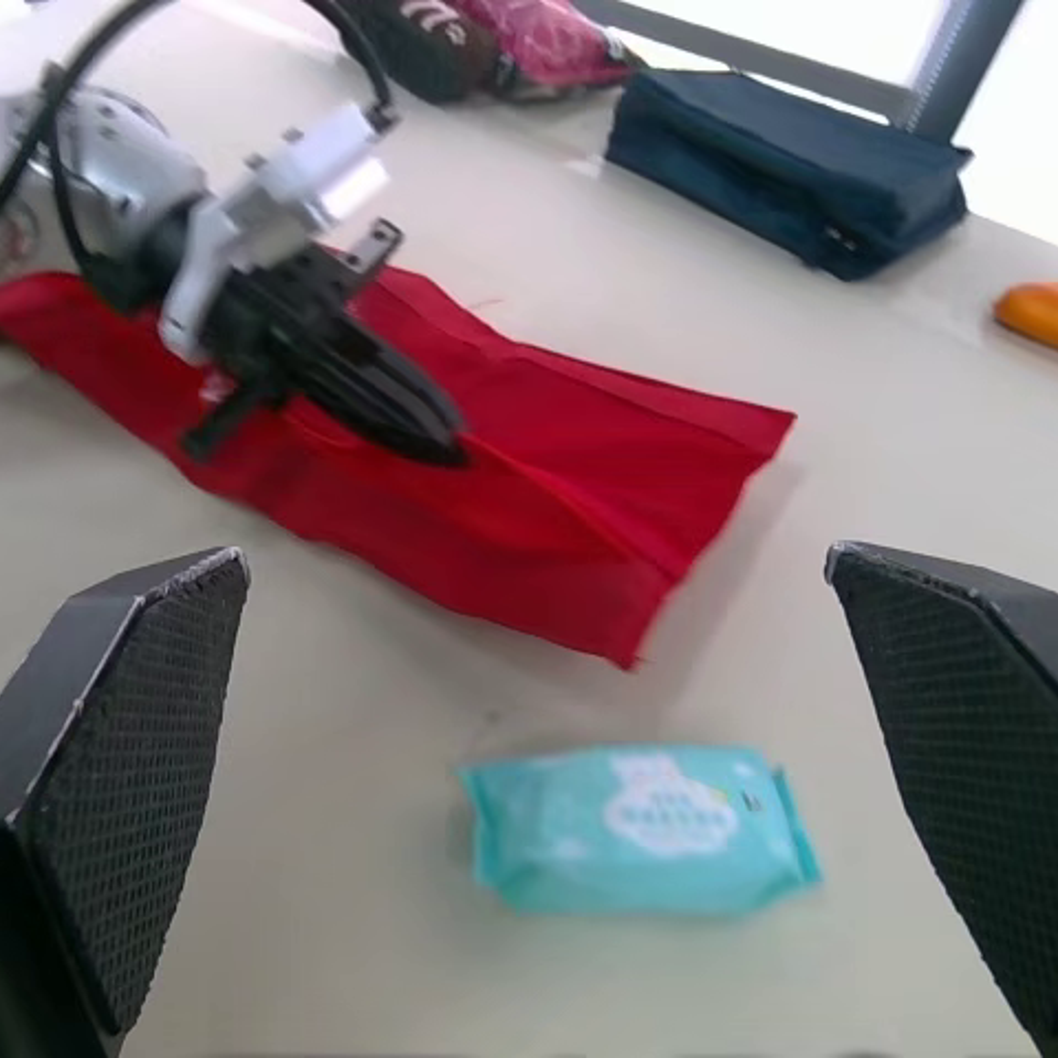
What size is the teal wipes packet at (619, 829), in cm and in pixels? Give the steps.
Physical size ≈ 9.5 cm
Opposite edges: (474, 829), (803, 829)
Size in the image = 803 − 474 = 329 px
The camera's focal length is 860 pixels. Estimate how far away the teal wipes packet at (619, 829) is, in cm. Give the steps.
Distance = focal length × physical size ÷ size in the image = 860 × 9.5 ÷ 329 = 24.8 cm
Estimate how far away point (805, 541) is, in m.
0.36
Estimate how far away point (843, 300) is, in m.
0.52
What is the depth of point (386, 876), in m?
0.24
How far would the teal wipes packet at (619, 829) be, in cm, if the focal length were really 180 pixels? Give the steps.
Distance = focal length × physical size ÷ size in the image = 180 × 9.5 ÷ 329 = 5.2 cm
